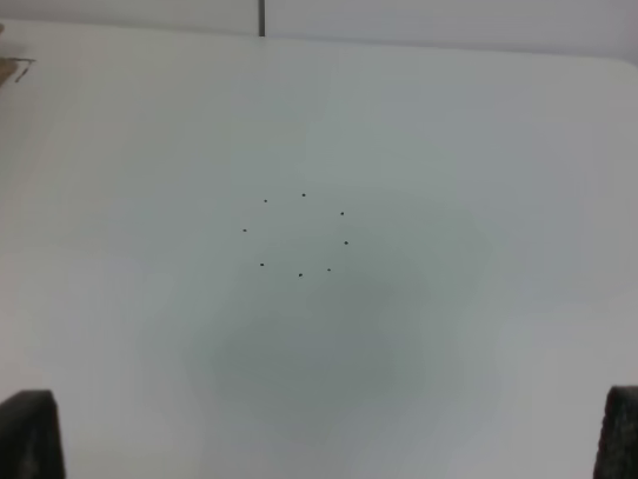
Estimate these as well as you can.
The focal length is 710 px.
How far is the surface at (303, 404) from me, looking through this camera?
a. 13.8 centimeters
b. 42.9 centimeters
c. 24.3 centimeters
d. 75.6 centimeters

b.

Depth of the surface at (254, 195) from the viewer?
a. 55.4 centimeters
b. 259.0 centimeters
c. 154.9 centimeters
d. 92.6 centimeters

a.

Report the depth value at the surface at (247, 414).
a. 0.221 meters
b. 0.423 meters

b.

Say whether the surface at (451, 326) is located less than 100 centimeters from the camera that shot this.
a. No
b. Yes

b.

